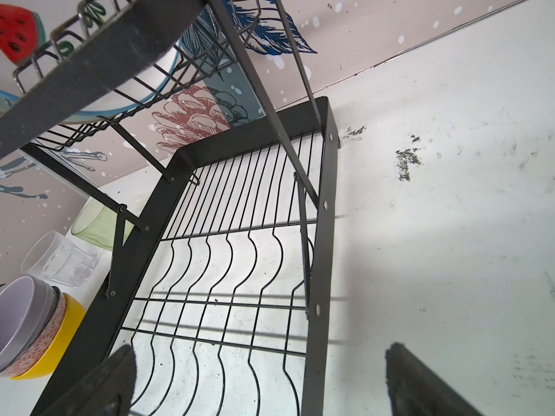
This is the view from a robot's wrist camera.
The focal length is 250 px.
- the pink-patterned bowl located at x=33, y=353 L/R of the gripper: left
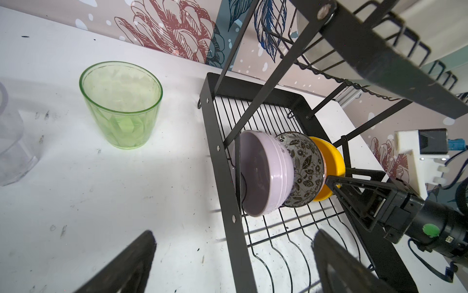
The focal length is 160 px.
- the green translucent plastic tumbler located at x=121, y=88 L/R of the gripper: left
